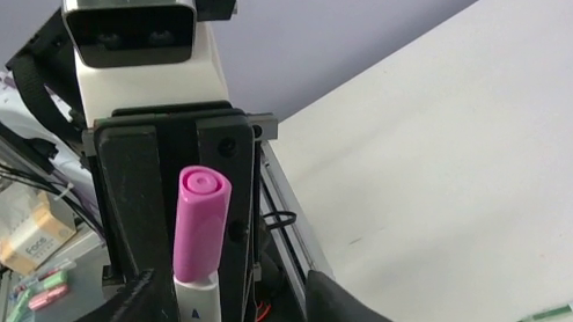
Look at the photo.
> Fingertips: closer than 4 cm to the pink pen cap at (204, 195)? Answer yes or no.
no
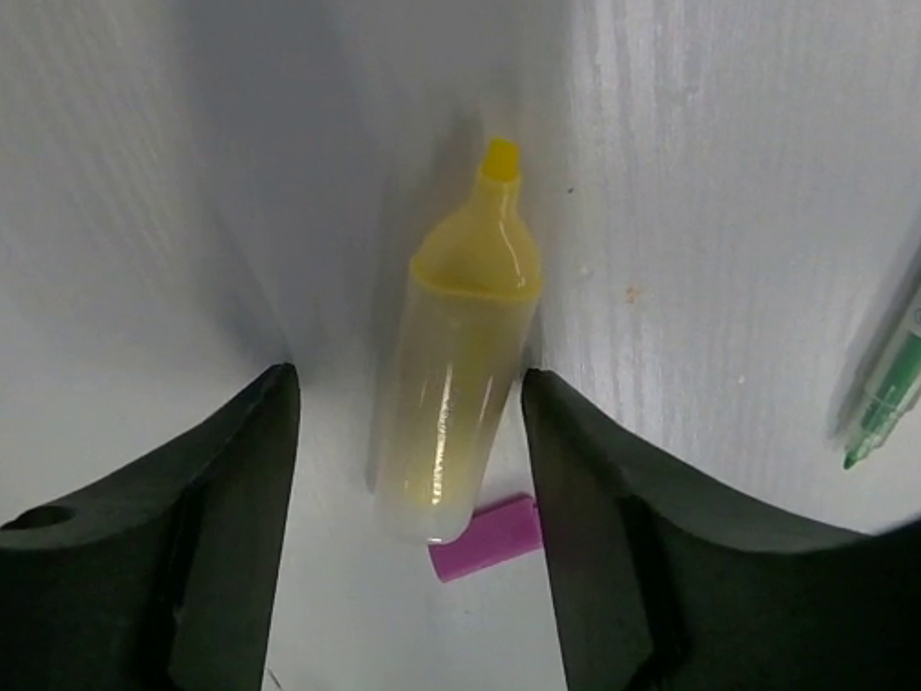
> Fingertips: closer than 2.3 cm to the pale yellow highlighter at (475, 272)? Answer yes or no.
no
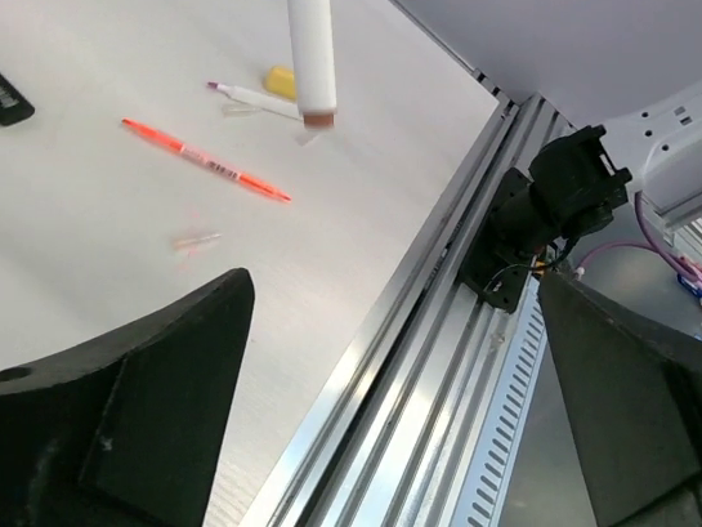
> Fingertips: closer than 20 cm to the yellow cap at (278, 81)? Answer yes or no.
no
